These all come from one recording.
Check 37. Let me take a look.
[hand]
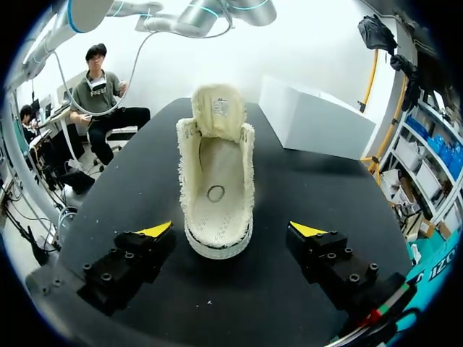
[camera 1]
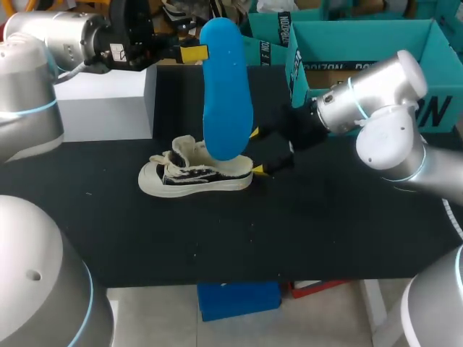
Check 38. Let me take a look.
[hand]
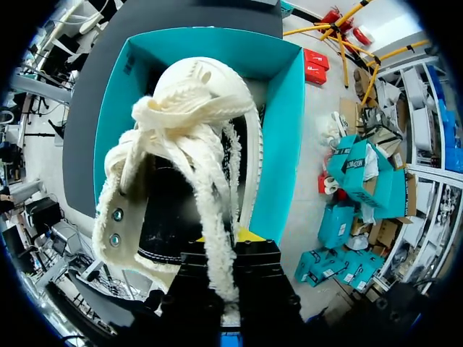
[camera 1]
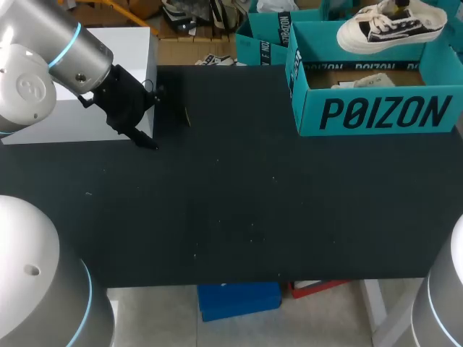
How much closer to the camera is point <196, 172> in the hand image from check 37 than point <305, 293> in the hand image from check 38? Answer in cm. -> 102.9
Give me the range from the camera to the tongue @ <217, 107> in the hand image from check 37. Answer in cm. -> 21.3
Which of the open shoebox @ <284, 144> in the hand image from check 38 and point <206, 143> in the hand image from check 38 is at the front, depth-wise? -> point <206, 143> in the hand image from check 38
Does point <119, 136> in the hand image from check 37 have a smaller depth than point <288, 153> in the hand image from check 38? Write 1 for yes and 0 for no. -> 0
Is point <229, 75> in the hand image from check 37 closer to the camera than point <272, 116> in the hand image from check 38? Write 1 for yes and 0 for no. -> 0
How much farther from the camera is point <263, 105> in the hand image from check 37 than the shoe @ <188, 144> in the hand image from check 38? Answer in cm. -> 46.1
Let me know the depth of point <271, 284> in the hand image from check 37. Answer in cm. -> 12.8
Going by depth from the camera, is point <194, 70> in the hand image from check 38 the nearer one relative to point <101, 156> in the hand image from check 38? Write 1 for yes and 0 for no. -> 1
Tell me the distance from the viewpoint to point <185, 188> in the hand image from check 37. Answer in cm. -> 14.6
